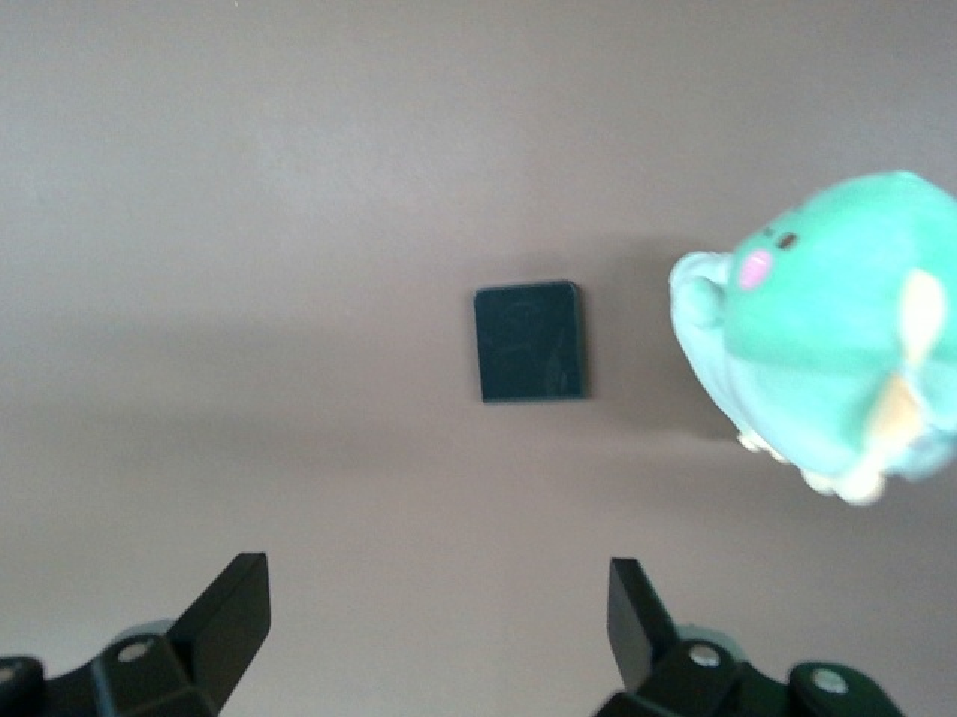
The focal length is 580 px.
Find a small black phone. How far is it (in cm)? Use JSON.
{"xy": [531, 341], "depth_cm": 40.2}
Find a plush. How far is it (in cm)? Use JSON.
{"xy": [823, 344], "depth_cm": 21.7}
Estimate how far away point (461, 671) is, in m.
0.48
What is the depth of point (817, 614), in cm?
41.1
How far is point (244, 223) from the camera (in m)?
0.44
